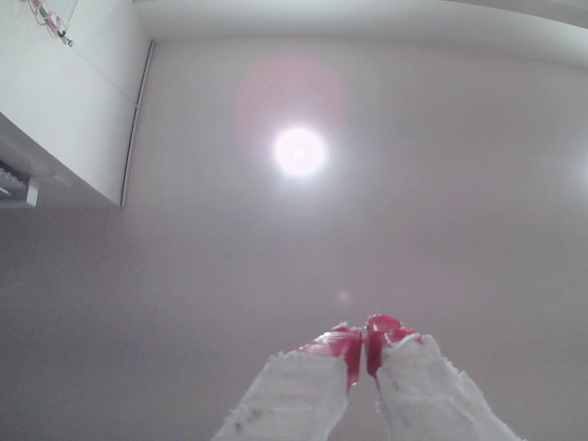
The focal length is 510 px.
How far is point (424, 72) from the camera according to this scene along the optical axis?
62.1 centimetres

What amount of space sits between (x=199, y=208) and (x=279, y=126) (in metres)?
0.140

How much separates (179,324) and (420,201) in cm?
32.0

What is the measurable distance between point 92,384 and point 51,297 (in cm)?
12.7

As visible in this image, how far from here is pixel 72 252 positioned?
596mm

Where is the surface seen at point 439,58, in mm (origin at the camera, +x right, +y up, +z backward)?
(193, 220, -625)

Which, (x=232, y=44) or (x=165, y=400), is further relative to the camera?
(x=232, y=44)

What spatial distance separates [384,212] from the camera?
58.4cm

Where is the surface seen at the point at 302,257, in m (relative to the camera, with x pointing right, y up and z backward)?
(0.010, -0.043, -0.578)

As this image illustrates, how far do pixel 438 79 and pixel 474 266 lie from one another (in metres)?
0.249

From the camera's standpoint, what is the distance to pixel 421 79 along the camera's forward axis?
24.37 inches

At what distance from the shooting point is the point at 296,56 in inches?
24.89

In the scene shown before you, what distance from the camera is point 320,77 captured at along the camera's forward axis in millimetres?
624

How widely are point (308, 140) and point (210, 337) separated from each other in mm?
263

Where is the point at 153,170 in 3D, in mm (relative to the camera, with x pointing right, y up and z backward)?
(-177, 64, -608)

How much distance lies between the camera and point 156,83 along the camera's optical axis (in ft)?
2.076

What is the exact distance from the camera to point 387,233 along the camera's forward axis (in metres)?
0.579

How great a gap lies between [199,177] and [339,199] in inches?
6.71

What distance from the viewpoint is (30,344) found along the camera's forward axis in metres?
0.576
